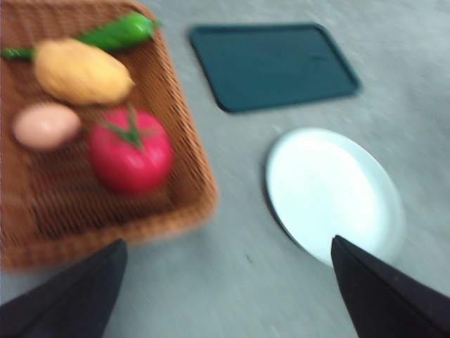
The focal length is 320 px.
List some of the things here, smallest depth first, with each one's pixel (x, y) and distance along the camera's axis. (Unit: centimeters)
- red tomato: [121, 165]; 27.9 cm
- brown egg: [48, 126]; 30.9 cm
- brown wicker basket: [54, 209]; 31.1 cm
- yellow potato: [73, 71]; 32.1 cm
- green chili pepper: [132, 29]; 36.5 cm
- white plate: [322, 185]; 42.5 cm
- dark green tray: [245, 67]; 48.9 cm

